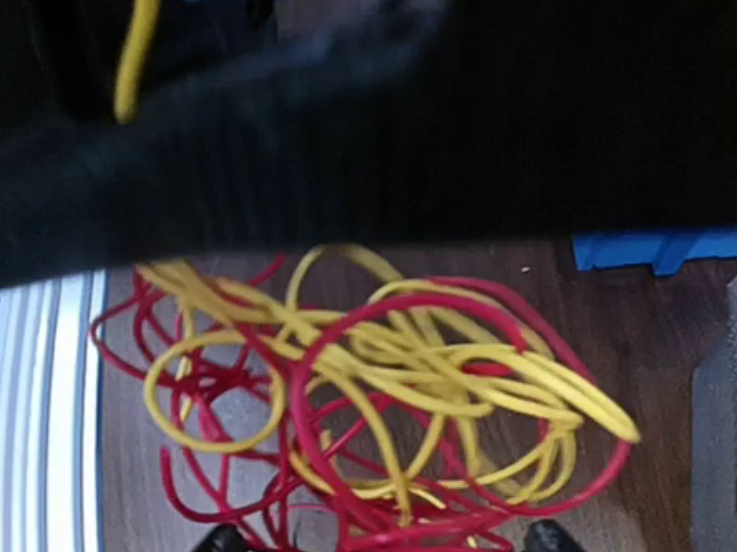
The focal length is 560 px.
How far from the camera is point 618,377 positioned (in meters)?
0.308

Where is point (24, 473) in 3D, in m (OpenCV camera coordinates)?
(-0.232, 0.135, 0.316)

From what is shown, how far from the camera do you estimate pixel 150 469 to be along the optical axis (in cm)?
31.3

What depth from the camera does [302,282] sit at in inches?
14.34

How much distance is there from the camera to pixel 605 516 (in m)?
0.271

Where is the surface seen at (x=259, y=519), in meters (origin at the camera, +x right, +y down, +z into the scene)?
(-0.061, 0.136, 0.291)

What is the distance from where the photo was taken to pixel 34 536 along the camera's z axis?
0.966 ft

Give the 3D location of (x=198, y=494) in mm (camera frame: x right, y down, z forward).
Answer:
(-99, 128, 303)

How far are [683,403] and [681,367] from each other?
0.92 inches

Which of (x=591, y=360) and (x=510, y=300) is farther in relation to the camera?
(x=510, y=300)

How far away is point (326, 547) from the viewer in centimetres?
28.3

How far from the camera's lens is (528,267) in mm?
350

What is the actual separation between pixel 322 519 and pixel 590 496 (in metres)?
0.147

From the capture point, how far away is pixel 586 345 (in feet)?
1.051

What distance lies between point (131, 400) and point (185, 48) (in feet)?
1.067

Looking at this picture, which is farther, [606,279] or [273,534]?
[606,279]

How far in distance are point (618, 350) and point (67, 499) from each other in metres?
0.356

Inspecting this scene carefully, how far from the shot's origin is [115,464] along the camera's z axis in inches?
12.44

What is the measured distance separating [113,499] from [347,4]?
1.569ft

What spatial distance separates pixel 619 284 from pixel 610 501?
0.451 feet

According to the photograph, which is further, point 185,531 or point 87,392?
point 87,392
